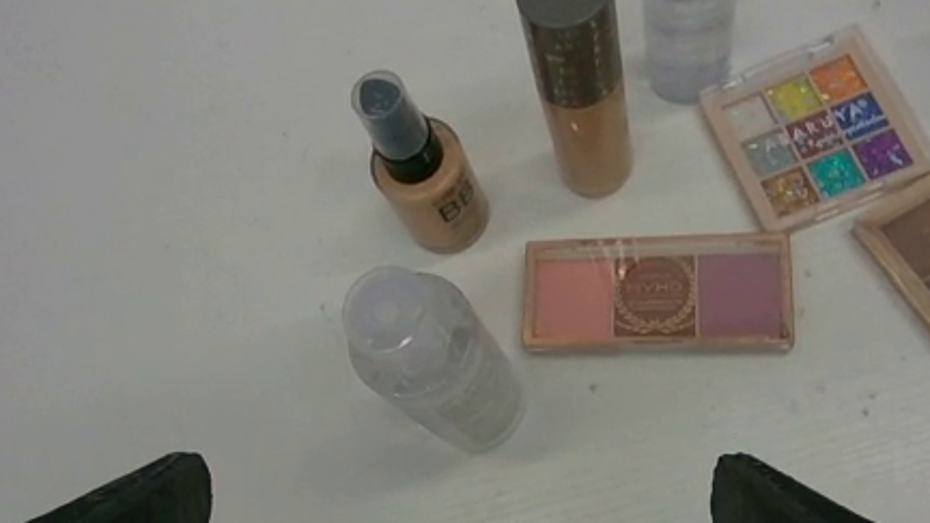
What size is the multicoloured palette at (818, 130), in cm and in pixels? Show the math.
Real size ~ 7.3 cm
Endpoints: (734, 173), (897, 91)
Size in the image = sqrt((897 - 734)**2 + (173 - 91)**2) = 182 px
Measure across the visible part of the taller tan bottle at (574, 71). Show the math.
Real size ~ 2.8 cm
Endpoints: (535, 76), (620, 66)
Size in the image = sqrt((620 - 535)**2 + (76 - 66)**2) = 86 px
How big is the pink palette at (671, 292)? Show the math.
Real size ~ 10.3 cm
Endpoints: (526, 292), (791, 292)
Size in the image = 791 - 526 = 265 px
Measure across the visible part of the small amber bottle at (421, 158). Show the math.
Real size ~ 3.6 cm
Endpoints: (373, 180), (460, 141)
Size in the image = sqrt((460 - 373)**2 + (180 - 141)**2) = 95 px
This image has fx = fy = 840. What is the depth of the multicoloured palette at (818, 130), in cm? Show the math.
Distance from the camera = focal length * real size / size in the image = 840 * 7.3 / 182 = 33.7 cm
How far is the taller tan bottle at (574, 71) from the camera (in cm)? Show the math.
Distance from the camera = focal length * real size / size in the image = 840 * 2.8 / 86 = 27.3 cm
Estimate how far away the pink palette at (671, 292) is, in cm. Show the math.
Distance from the camera = focal length * real size / size in the image = 840 * 10.3 / 265 = 32.6 cm
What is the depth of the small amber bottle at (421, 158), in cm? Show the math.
Distance from the camera = focal length * real size / size in the image = 840 * 3.6 / 95 = 31.8 cm
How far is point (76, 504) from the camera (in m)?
0.115
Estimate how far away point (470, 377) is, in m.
0.261
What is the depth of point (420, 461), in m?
0.341
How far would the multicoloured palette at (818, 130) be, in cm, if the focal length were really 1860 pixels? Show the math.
Distance from the camera = focal length * real size / size in the image = 1860 * 7.3 / 182 = 74.6 cm
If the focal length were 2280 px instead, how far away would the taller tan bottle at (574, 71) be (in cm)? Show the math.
Distance from the camera = focal length * real size / size in the image = 2280 * 2.8 / 86 = 74.2 cm
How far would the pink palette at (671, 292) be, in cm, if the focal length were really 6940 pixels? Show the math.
Distance from the camera = focal length * real size / size in the image = 6940 * 10.3 / 265 = 269.7 cm
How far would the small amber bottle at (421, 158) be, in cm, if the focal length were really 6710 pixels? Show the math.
Distance from the camera = focal length * real size / size in the image = 6710 * 3.6 / 95 = 254.3 cm
